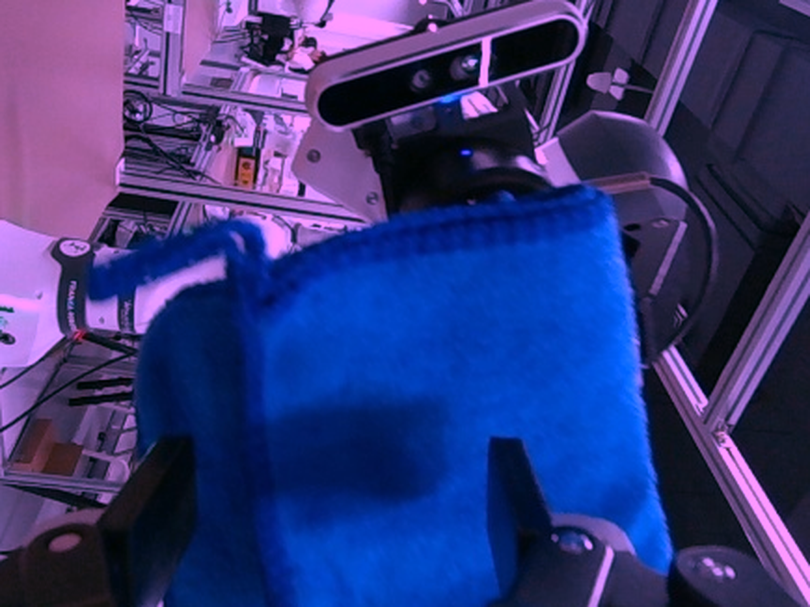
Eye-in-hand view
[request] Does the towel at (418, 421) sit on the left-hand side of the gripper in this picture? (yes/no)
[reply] No.
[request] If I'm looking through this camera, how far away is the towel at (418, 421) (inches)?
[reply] 7 inches from the camera.
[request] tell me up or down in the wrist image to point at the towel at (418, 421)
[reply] Should be up.
